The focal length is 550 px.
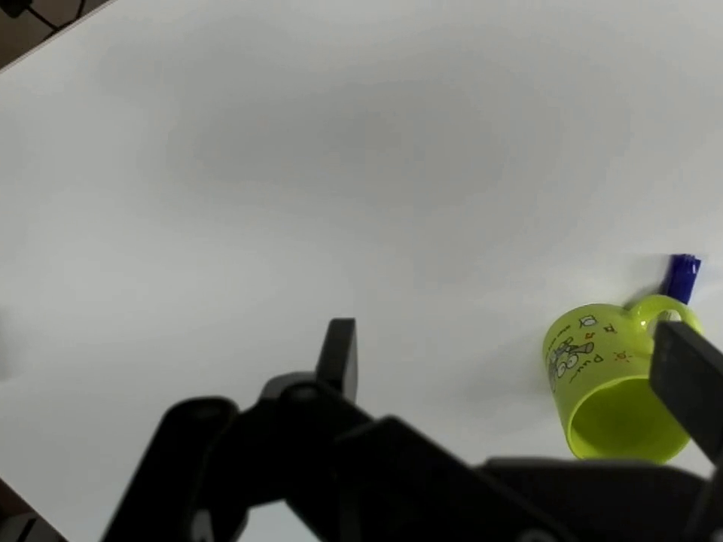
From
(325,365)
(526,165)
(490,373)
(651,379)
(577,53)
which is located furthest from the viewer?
(490,373)

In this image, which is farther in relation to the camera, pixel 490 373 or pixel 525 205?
pixel 490 373

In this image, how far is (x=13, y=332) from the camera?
1.670ft

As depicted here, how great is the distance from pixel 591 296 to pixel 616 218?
6.7cm

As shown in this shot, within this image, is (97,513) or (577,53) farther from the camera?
(97,513)

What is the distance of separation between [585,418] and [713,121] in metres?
0.227

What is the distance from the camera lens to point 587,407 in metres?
0.405

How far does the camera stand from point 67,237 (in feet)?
1.504

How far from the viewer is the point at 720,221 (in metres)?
0.387

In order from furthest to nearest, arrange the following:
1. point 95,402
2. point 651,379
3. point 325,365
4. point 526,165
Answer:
1. point 95,402
2. point 526,165
3. point 651,379
4. point 325,365

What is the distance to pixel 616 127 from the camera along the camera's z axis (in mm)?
367

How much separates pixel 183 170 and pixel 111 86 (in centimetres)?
7.1

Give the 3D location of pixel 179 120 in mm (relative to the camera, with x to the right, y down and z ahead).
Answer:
(-128, -106, 402)

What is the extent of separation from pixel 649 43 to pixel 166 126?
33.1 cm

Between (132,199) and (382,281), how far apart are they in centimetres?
20.1

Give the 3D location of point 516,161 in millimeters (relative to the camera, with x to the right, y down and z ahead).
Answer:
(110, -78, 385)

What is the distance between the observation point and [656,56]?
1.131ft

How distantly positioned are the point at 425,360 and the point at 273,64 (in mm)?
262

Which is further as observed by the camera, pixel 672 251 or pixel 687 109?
pixel 672 251

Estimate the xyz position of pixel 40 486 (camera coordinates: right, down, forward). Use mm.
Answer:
(-332, 224, 601)

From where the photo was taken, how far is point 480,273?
0.428 metres

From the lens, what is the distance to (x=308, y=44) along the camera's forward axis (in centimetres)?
36.8

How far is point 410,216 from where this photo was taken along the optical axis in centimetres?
41.4
